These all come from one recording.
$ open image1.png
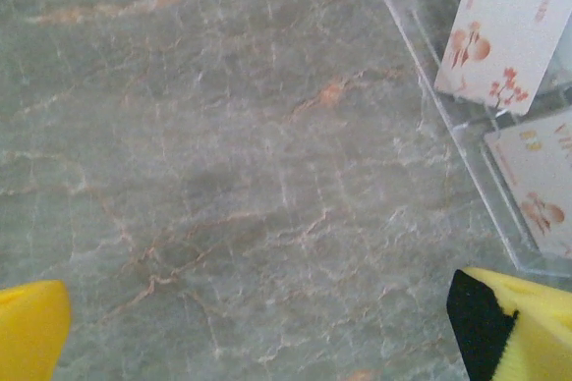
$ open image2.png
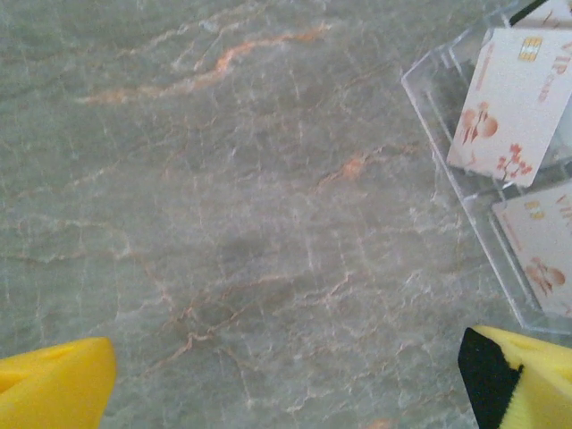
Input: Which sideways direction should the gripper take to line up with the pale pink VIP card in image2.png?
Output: Right
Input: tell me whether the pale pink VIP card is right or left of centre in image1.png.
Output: Right
